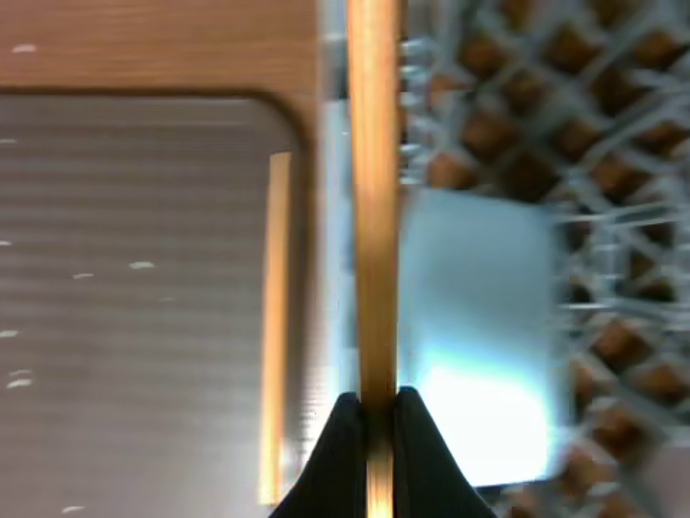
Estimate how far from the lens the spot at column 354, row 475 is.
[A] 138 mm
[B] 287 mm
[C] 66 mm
C

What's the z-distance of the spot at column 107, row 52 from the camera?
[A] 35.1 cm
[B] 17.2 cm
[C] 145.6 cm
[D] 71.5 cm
A

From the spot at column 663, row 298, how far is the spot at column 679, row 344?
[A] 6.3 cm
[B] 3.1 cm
B

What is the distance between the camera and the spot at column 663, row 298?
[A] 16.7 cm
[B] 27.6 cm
B

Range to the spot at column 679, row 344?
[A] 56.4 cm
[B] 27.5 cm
B

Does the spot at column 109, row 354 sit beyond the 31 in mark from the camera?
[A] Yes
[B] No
B

